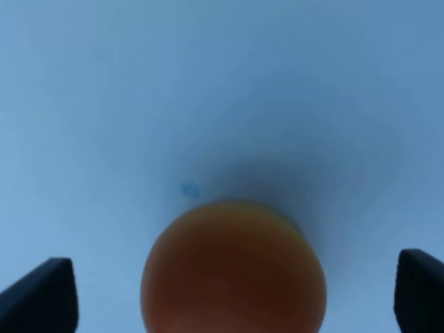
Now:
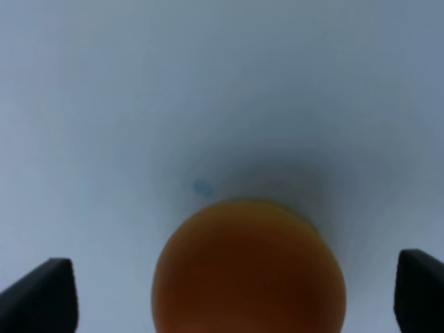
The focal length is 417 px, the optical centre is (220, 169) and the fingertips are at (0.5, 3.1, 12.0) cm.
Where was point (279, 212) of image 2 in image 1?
[263, 214]
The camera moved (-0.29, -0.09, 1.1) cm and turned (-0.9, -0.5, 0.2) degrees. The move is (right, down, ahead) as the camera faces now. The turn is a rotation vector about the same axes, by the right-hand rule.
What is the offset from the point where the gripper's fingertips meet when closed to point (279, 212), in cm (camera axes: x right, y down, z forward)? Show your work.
In image 1: (263, 214)
Lens distortion: small
Corrected for the turn = (263, 214) rotated by (0.9, 0.5, -0.2) degrees = (267, 207)
Disparity in x = 267 - 279 = -12 px
Pixels from centre = 267 - 220 = 47 px
Depth = (focal length * move right - pixels from centre * move ahead) / disparity = (417 * (-0.29) - 47 * 1.1) / (-12) = (-120.93 - 51.7) / (-12) = -172.63 / (-12) = 14.4 cm
Right of the camera = (x - centre x) * depth / focal length = (279 - 220) * 14.4 / 417 = 2.0 cm
Down from the camera = (y - centre y) * depth / focal length = (212 - 169) * 14.4 / 417 = 1.5 cm
From the fingertips = (right, down, depth) - fingertips = (2.0, 1.5, 14.4) - (0.5, 3.1, 12.0) = (1.5, -1.6, 2.4) cm
Between the fingers? no
